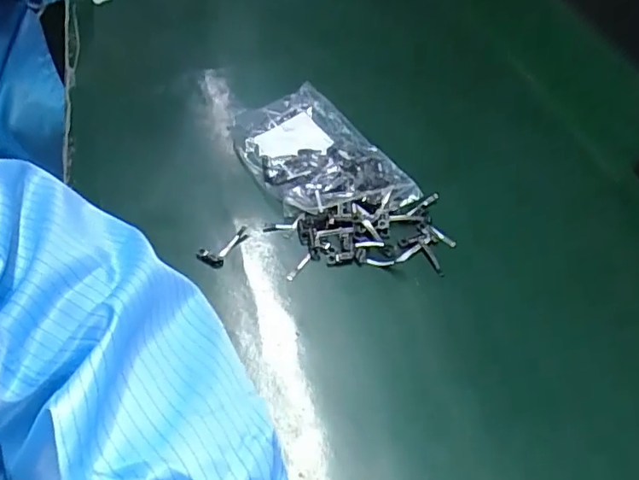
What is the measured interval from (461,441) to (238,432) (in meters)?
0.123

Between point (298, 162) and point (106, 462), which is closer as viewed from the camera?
point (106, 462)

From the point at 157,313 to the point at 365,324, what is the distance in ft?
0.415

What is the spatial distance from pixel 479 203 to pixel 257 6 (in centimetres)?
28.8

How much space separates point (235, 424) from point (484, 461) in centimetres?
13.3

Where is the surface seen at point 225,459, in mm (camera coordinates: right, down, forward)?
(-37, 87, 224)

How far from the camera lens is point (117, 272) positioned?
0.905 ft

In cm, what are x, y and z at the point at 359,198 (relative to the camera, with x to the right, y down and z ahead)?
(2.7, -2.8, 38.4)

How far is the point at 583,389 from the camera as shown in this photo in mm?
319

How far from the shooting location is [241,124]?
1.458 feet

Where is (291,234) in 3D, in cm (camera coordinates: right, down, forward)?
(-1.9, -0.4, 38.4)

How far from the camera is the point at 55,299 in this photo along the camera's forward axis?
0.258 metres

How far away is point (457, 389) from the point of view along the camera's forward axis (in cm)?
31.1

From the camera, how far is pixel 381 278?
1.186 ft

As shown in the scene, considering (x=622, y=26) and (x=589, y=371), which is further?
(x=622, y=26)

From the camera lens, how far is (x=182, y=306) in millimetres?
280

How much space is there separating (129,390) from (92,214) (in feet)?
0.364

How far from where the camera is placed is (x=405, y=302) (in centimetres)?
34.6

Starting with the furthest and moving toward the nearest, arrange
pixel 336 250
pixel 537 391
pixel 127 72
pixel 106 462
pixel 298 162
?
pixel 127 72
pixel 298 162
pixel 336 250
pixel 537 391
pixel 106 462

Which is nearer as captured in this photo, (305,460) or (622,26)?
(305,460)

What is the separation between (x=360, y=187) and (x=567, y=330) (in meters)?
0.156

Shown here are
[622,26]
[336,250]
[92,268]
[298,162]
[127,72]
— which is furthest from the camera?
[622,26]

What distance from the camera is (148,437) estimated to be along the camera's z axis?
23.1 centimetres
